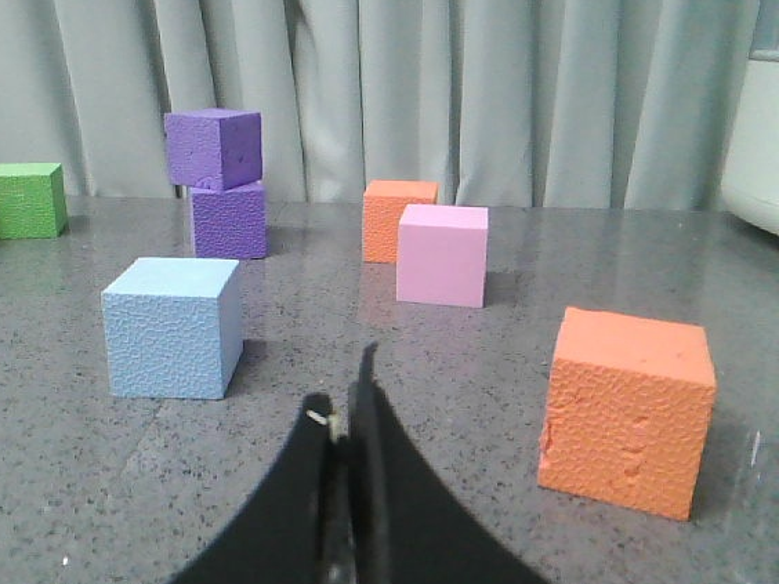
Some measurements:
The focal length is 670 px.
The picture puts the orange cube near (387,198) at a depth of 54.6 cm.
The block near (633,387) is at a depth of 25.4 cm.
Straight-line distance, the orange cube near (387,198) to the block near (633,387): 31.6 cm.
